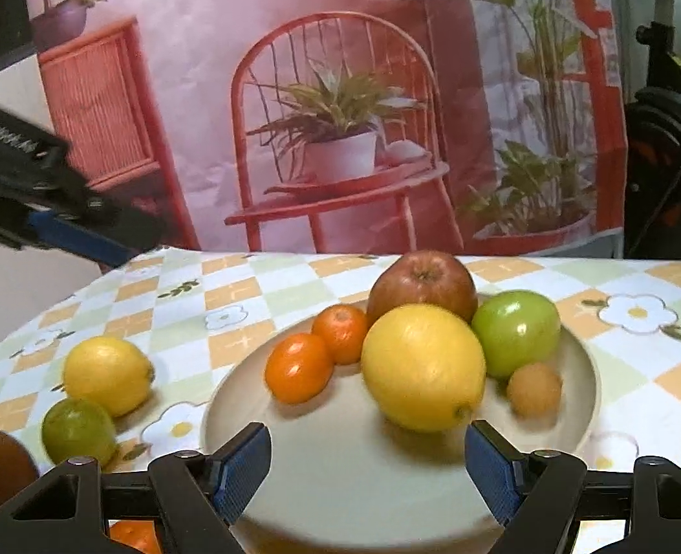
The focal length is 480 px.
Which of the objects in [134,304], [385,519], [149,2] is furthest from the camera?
[149,2]

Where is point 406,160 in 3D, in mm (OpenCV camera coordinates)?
(129, -233, 943)

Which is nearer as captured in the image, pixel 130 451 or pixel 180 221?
pixel 130 451

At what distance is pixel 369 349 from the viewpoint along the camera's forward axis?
0.214m

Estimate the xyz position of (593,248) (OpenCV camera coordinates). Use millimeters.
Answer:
(641, -84, 1111)

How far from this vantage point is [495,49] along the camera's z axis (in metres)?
0.899

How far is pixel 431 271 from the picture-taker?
0.258 metres

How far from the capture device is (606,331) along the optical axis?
0.265m

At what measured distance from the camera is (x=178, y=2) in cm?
74.0

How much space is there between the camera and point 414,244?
3.305 feet

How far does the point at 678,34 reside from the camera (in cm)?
86.9

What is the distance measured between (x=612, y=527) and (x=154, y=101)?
0.891 meters

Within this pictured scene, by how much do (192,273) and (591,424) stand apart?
46.6cm

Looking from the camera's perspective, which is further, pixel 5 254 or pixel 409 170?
pixel 5 254

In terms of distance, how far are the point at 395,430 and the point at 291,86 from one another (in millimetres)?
762

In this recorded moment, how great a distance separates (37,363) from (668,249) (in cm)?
133.8

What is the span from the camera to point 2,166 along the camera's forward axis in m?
0.139

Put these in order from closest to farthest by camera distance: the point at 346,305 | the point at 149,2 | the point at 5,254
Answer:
1. the point at 346,305
2. the point at 149,2
3. the point at 5,254

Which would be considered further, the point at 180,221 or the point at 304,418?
the point at 180,221

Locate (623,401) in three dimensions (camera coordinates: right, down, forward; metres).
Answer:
(0.141, 0.060, 0.206)

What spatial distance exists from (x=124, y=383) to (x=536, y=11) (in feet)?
3.443

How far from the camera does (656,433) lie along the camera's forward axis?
0.179 metres

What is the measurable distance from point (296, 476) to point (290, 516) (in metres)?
0.026
